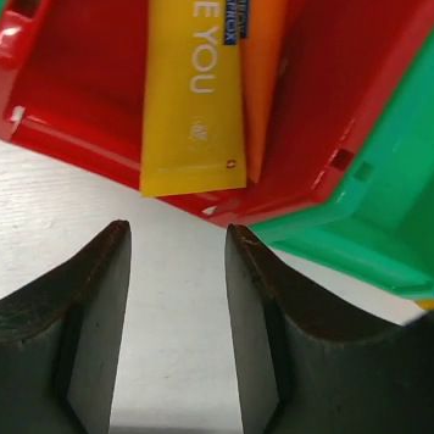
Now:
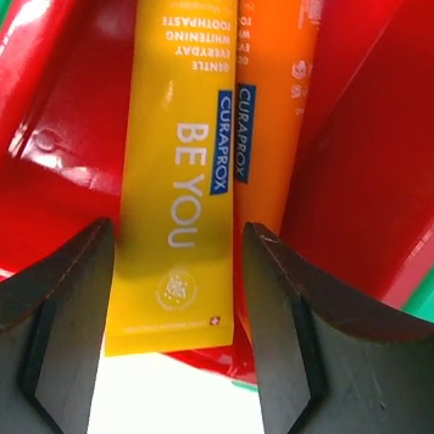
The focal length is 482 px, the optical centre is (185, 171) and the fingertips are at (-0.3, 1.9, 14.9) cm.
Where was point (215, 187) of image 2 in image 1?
[226, 38]
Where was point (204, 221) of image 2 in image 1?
[219, 69]
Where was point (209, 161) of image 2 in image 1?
[221, 14]
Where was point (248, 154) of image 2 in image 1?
[247, 12]
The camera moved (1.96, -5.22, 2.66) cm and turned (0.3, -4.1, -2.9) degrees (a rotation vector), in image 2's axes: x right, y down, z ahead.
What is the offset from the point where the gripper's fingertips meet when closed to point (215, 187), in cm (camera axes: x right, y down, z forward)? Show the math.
Same point in image 1: (226, 38)
Lens distortion: small
Without the rotation = (226, 38) rotated by (-0.3, 4.1, 2.9) degrees = (268, 43)
Shift in y = 43 − 187 = -144 px
Pixels from centre = 43 − 171 = -128 px
Depth = (focal length × move down − pixels from centre × move ahead) / shift = (482 × (-5.22) − (-128) × 2.66) / (-144) = (-2516.04 − (-340.48)) / (-144) = -2175.56 / (-144) = 15.1 cm
Right of the camera = (x − centre x) × depth / focal length = (215 − 185) × 15.1 / 482 = 0.9 cm
Down from the camera = (y − centre y) × depth / focal length = (187 − 171) × 15.1 / 482 = 0.5 cm
From the fingertips = (right, down, depth) − fingertips = (0.9, 0.5, 15.1) − (-0.3, 1.9, 14.9) = (1.2, -1.4, 0.2) cm
Between the fingers? maybe
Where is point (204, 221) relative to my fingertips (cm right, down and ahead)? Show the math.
Same point in image 1: (219, 69)
Lens distortion: small
Without the rotation = (219, 69) rotated by (-0.3, 4.1, 2.9) degrees = (259, 74)
Shift in y = 74 − 221 = -147 px
Pixels from centre = 74 − 171 = -97 px
Depth = (focal length × move down − pixels from centre × move ahead) / shift = (482 × (-5.22) − (-97) × 2.66) / (-147) = (-2516.04 − (-258.02)) / (-147) = -2258.02 / (-147) = 15.4 cm
Right of the camera = (x − centre x) × depth / focal length = (204 − 185) × 15.4 / 482 = 0.6 cm
Down from the camera = (y − centre y) × depth / focal length = (221 − 171) × 15.4 / 482 = 1.6 cm
From the fingertips = (right, down, depth) − fingertips = (0.6, 1.6, 15.4) − (-0.3, 1.9, 14.9) = (0.9, -0.3, 0.5) cm
Between the fingers? maybe
